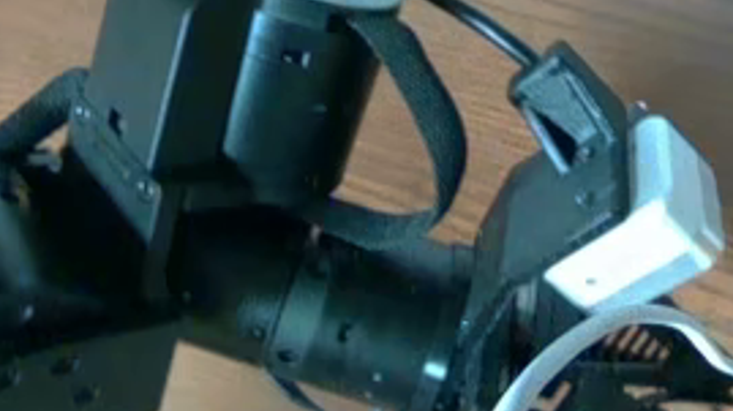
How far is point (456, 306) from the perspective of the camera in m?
0.256

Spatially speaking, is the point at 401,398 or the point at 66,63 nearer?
the point at 401,398

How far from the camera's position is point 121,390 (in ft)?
0.753

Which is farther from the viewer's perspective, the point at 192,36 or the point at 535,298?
the point at 535,298

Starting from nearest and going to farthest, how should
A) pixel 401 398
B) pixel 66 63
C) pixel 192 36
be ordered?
pixel 192 36, pixel 401 398, pixel 66 63

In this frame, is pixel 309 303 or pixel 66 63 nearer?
pixel 309 303

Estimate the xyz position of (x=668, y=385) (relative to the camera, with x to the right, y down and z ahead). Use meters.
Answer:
(0.105, 0.063, 0.296)

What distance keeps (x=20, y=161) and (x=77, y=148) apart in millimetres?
20

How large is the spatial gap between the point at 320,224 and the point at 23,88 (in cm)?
63.5

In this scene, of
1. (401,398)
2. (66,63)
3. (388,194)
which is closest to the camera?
(401,398)

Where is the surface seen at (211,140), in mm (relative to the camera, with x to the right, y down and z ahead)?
(-39, -16, 230)

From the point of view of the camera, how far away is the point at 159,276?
0.234 metres

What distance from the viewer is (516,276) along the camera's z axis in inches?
9.15

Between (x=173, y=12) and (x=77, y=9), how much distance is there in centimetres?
64.0

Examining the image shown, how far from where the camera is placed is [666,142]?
0.721 feet

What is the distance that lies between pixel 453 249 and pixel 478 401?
55mm

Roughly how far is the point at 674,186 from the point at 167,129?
0.123 meters

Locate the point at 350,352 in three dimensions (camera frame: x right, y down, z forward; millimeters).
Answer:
(-4, 43, 255)

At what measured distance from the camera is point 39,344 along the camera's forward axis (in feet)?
0.682

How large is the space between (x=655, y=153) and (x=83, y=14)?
67.7 centimetres

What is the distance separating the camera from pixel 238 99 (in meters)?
0.228

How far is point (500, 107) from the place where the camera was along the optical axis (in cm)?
53.7

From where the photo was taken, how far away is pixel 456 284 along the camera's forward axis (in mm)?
259
